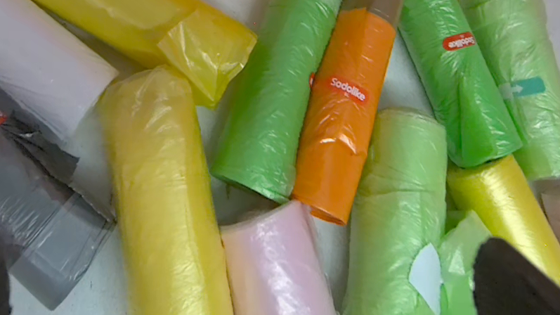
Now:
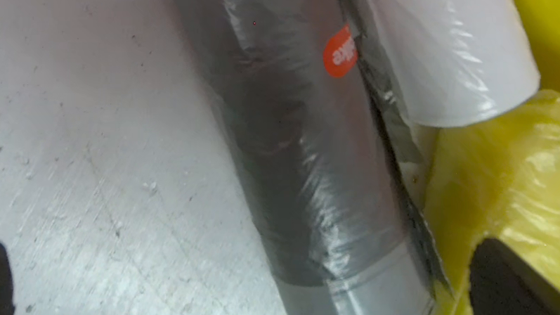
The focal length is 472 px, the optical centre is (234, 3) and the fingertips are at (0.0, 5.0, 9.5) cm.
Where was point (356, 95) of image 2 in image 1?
[1, 143]
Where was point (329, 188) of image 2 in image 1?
out of view
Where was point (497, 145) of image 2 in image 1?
[108, 125]
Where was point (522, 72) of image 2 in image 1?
[96, 80]
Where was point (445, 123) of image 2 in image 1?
[70, 130]
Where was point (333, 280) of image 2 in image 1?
[24, 249]
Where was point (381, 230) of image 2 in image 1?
[45, 207]
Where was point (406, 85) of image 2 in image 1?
[46, 121]
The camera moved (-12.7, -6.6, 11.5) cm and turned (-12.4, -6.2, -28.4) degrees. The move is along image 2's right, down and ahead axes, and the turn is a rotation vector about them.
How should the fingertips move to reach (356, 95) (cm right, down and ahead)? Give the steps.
In image 1: (1, 143)
Lens distortion: small
Corrected for the turn = (1, 143) rotated by (12.4, 6.2, 28.4) degrees = (51, -69)
Shift in x = 51 - 356 = -305 px
Pixels from centre = 51 - 234 = -183 px
Depth = (focal length * move right - pixels from centre * move ahead) / shift = (472 * (-12.7) - (-183) * 11.5) / (-305) = (-5994.4 - (-2104.5)) / (-305) = -3889.9 / (-305) = 12.8 cm
Right of the camera ≈ 3.3 cm
Down from the camera ≈ 2.3 cm
From the fingertips = (right, down, depth) - fingertips = (3.3, 2.3, 12.8) - (0.0, 5.0, 9.5) = (3.3, -2.7, 3.3) cm
Between the fingers? no
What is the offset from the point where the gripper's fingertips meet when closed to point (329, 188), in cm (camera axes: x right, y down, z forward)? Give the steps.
In image 1: out of view, so can't triangulate
Depth by eye ≈ 12.7 cm
Right of the camera ≈ 2.5 cm
Down from the camera ≈ 4.7 cm
From the fingertips = (right, down, depth) - fingertips = (2.5, 4.7, 12.7) - (0.0, 5.0, 9.5) = (2.5, -0.3, 3.2) cm
Between the fingers? no
